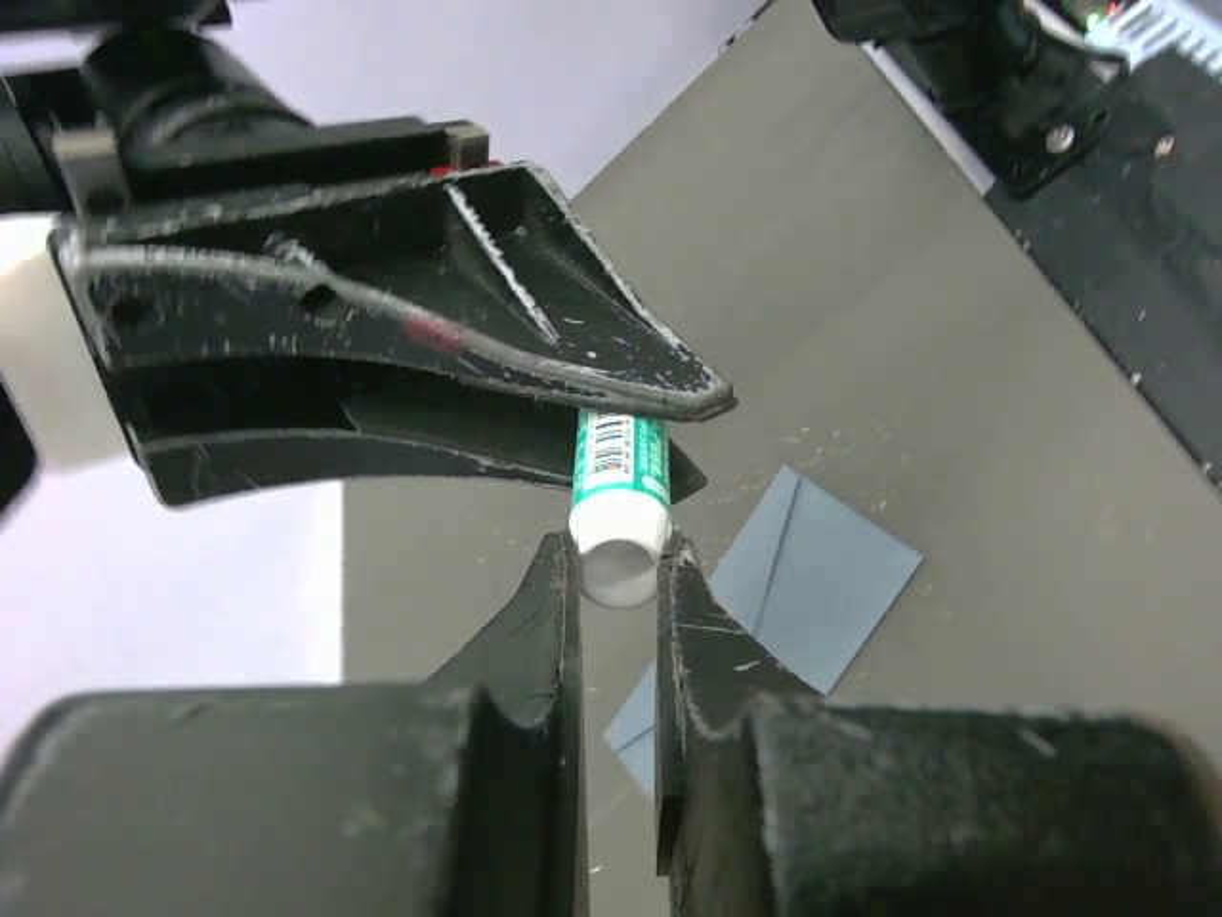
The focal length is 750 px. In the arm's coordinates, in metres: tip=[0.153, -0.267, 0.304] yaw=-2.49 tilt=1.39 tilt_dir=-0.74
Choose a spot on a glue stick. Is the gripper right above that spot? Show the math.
Glue stick: at (621, 469)
Going straight down, the gripper lands at: (1080, 700)
Gap right in the picture ≈ 0.012 m, after correcting for the viewing angle (in raw pixels, the point is left of the landing spot)
Gap up in the picture ≈ 0.011 m
Picture right, in the arm's axes = (cos(yaw), sin(yaw)) = (cos(-2.49), sin(-2.49)) = (-0.795, -0.606)
Picture up, in the arm's axes = (-sin(yaw), cos(yaw)) = (0.606, -0.795)
Move = gap right × picture right + gap up × picture up = 0.012 × (-0.795, -0.606) + 0.011 × (0.606, -0.795) = (-0.003, -0.016) m
Goal = tip + move = (0.153, -0.267) + (-0.003, -0.016) = (0.150, -0.283) m
Distance to move = √((-0.003)² + (-0.016)²) = 0.016 m
Lined up (within 0.02 m)? 0.016 < 0.02, so yes
